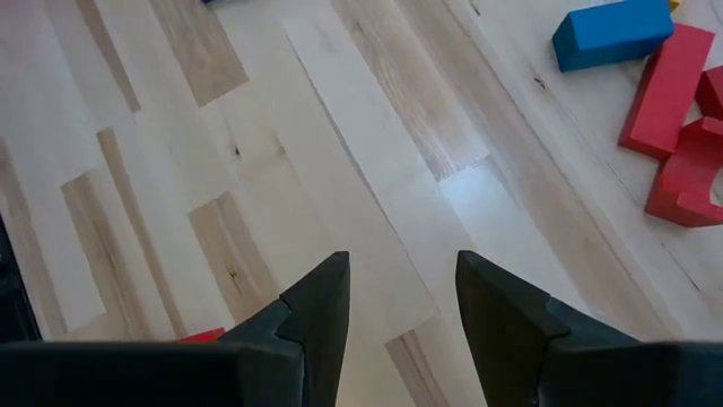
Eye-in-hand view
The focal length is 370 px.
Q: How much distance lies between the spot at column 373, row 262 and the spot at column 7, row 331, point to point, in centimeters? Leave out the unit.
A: 28.4
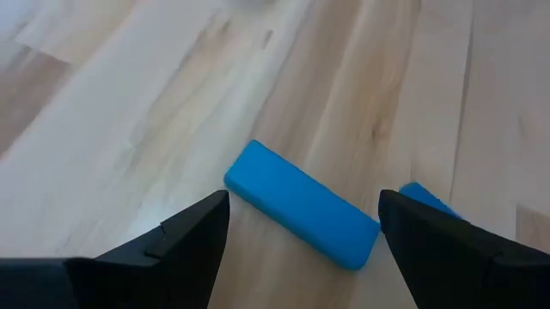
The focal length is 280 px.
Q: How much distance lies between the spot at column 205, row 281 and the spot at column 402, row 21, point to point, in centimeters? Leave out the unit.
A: 22.0
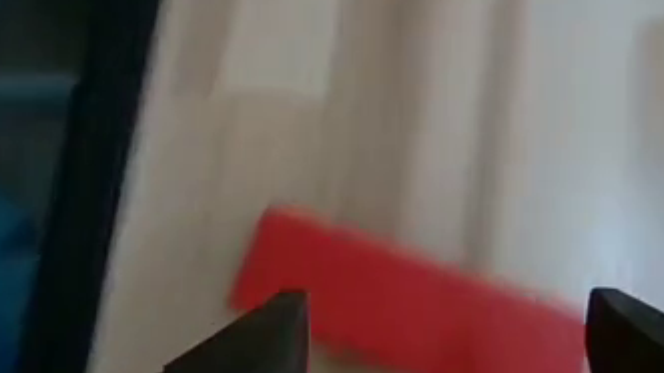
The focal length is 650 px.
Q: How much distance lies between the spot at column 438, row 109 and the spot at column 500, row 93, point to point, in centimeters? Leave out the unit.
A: 1.8
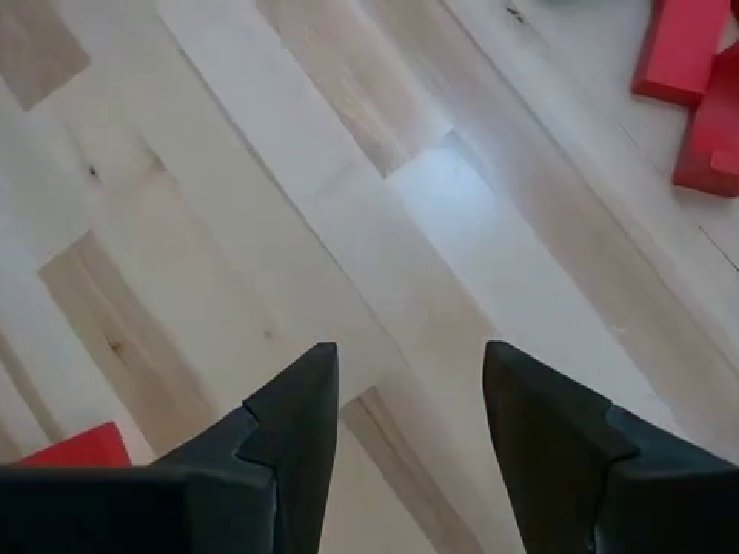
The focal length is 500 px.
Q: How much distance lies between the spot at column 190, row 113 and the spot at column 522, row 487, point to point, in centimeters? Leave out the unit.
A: 24.2
